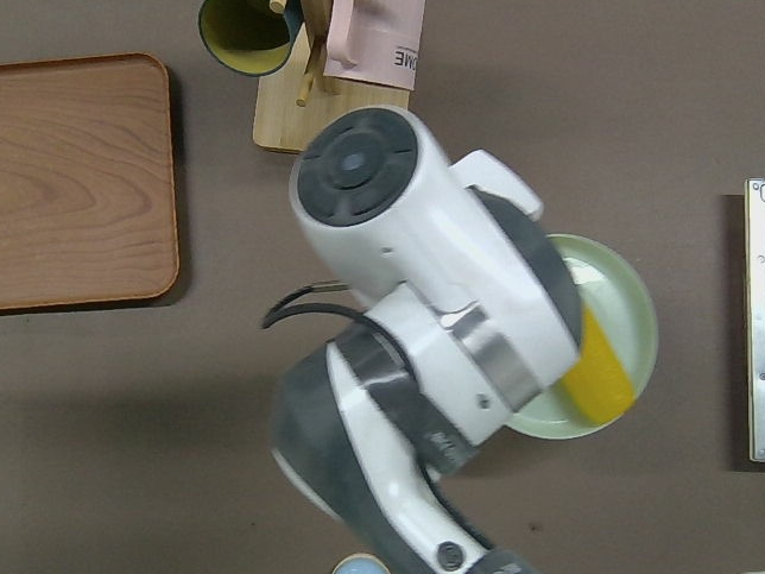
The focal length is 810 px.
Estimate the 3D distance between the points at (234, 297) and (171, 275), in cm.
6.9
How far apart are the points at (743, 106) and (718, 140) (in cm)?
4.6
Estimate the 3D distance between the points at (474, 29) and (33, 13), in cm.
47.8
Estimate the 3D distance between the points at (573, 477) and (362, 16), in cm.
49.1
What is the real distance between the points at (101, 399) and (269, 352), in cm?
18.1
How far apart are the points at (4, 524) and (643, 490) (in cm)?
65.5
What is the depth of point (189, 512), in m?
0.839
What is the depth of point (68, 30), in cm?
87.9
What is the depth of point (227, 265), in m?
0.858
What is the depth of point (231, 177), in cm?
87.3
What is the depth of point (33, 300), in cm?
84.3
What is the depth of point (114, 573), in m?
0.831
